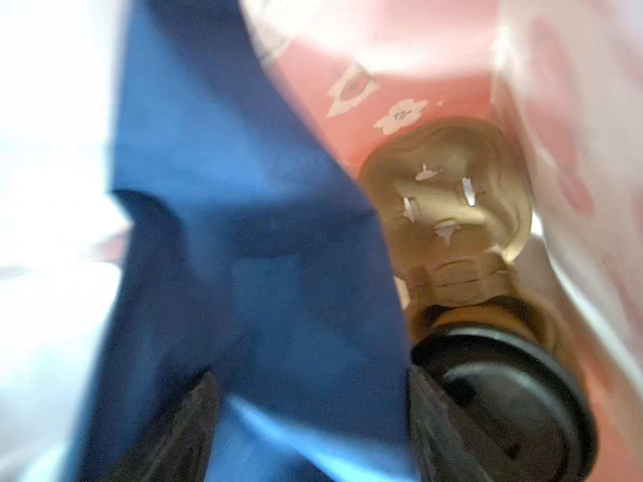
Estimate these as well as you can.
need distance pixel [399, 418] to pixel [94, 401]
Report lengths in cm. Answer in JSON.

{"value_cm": 8.9}

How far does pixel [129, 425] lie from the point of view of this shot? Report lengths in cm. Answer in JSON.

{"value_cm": 7.4}

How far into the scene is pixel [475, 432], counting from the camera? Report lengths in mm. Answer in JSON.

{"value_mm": 70}

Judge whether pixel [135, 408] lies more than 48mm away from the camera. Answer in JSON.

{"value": true}

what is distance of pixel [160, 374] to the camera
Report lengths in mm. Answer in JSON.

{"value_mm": 83}

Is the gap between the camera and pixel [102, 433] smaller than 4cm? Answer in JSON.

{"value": false}

